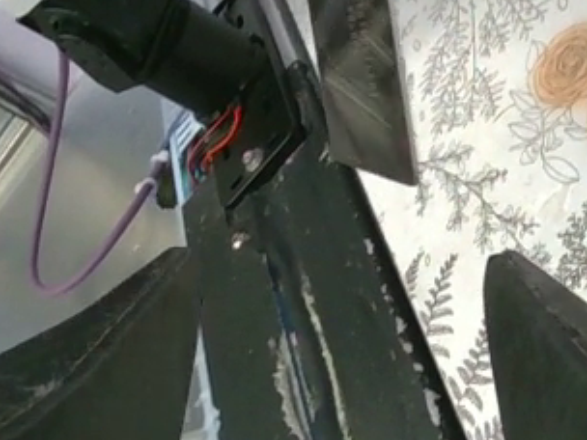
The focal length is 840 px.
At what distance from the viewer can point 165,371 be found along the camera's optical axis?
0.409 ft

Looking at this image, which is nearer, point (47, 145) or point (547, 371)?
point (547, 371)

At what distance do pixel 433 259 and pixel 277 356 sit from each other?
0.319ft

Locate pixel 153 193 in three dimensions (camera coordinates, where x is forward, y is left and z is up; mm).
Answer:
(600, 98, 19)

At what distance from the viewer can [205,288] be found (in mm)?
483

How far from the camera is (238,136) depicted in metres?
0.517

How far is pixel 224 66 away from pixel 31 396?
45.1 centimetres

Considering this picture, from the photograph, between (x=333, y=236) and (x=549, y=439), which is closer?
(x=549, y=439)

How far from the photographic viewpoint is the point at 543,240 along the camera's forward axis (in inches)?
12.18

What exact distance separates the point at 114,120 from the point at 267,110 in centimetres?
26.5

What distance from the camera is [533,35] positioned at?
1.169ft

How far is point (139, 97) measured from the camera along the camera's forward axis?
708 mm

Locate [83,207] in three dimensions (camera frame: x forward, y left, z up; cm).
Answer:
(69.8, 17.1, 1.1)

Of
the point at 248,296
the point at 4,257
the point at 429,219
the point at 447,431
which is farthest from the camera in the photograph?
the point at 4,257

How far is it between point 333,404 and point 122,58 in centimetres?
23.9

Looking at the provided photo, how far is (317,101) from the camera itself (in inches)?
19.02

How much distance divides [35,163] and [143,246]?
33.9 centimetres

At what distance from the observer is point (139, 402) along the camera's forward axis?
11.0 centimetres

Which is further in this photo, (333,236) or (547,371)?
(333,236)

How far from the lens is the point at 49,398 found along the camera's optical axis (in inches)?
3.30

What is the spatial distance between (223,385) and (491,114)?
19.1cm

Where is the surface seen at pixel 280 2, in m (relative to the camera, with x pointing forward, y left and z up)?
(0.568, 0.008, 0.150)

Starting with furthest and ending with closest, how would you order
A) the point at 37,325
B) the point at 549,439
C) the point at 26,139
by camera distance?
the point at 26,139, the point at 37,325, the point at 549,439
